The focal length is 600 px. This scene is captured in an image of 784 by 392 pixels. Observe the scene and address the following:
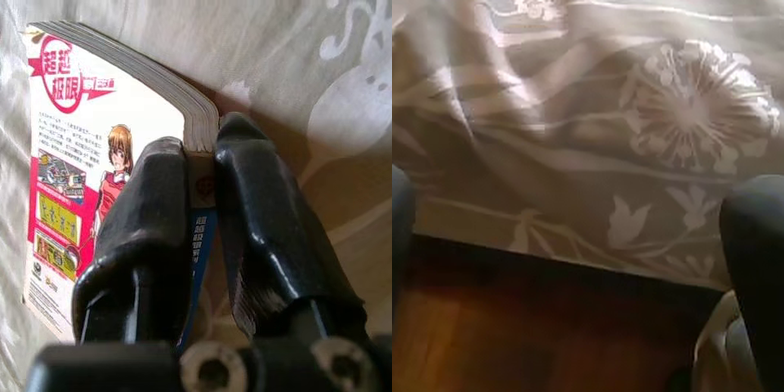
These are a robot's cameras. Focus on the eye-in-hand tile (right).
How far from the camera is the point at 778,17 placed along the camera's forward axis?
13.35 inches

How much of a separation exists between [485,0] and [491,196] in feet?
0.452

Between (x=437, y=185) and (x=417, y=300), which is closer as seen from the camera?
(x=437, y=185)

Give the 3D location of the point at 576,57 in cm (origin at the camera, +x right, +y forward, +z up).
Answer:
(-0.8, 34.7, 8.1)

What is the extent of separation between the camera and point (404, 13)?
0.359 metres

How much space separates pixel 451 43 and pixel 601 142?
0.362 feet

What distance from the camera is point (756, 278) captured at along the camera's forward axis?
0.094 m

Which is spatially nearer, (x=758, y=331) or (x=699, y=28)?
(x=758, y=331)

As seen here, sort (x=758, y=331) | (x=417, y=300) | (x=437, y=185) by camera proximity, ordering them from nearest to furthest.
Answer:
(x=758, y=331) → (x=437, y=185) → (x=417, y=300)

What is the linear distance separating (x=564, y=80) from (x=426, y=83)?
0.086 meters

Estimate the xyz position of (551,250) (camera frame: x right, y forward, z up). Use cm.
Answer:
(-3.2, 47.7, -4.4)

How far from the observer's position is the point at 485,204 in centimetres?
43.7

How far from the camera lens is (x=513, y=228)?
0.462 metres

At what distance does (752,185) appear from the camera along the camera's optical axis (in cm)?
10.0

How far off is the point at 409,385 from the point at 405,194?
697 millimetres

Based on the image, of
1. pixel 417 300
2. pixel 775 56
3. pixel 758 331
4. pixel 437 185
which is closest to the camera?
pixel 758 331

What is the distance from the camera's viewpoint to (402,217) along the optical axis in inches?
3.56

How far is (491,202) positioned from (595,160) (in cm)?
10.2

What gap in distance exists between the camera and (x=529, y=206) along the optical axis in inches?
16.61

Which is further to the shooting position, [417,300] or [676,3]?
[417,300]

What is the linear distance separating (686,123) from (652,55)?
4.4cm

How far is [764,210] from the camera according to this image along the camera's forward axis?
0.301 ft

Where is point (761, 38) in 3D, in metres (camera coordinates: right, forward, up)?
(0.095, 0.337, 0.088)
